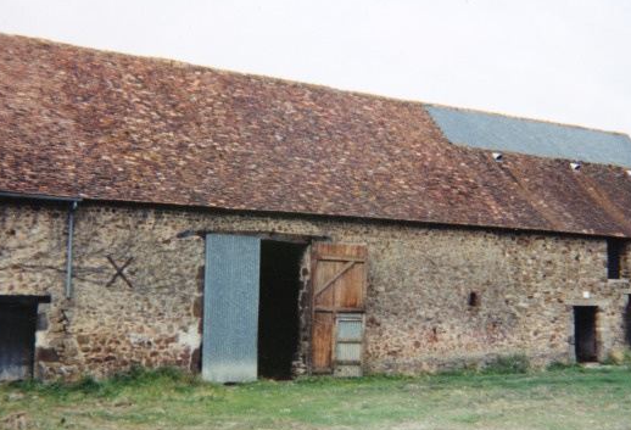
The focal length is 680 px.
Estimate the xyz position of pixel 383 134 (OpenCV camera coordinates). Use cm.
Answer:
(192, -227, 1917)

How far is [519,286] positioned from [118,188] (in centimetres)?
1025

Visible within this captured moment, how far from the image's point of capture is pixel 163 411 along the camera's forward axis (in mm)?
10797

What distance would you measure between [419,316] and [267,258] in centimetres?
417

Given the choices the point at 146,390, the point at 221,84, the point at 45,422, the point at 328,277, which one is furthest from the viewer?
the point at 221,84

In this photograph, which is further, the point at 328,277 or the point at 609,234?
the point at 609,234

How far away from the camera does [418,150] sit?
1910 centimetres

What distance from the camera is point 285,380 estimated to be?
1514 cm

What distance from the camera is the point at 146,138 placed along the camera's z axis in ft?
50.5

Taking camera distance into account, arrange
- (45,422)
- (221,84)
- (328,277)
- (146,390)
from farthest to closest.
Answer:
(221,84) > (328,277) > (146,390) > (45,422)

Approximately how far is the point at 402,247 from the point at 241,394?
5.45 metres

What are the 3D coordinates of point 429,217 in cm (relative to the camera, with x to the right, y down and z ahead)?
(277, 6, 1635)

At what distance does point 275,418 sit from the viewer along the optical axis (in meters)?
10.3

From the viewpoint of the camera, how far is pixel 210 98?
57.7 feet

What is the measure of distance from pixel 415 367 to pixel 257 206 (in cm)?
542

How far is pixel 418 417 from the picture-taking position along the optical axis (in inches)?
407

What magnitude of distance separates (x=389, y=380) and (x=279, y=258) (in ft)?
13.9

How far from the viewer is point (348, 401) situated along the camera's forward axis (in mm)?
12028

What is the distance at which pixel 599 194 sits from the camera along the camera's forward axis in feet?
68.5

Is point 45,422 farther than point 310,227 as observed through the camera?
No

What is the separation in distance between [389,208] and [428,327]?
3027mm

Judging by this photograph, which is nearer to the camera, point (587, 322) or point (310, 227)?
point (310, 227)

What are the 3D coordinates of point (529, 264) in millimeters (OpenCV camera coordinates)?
(5693, 1327, 17725)
